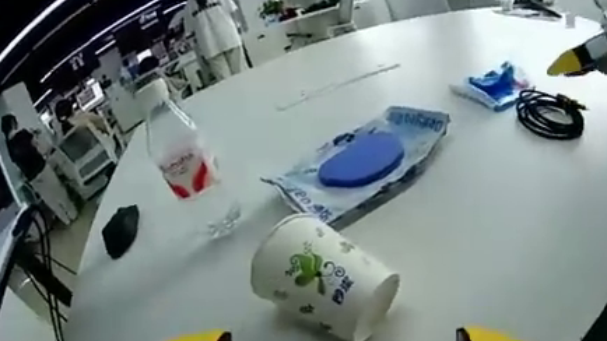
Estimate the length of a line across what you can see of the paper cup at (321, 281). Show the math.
Actual size ≈ 5.8 cm
Edge pixels: (298, 316), (349, 242)
Size in pixels = √((349 - 298)² + (316 - 242)²) = 90 px
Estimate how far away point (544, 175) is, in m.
0.26
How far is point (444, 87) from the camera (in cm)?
46.8
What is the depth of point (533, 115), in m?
0.32
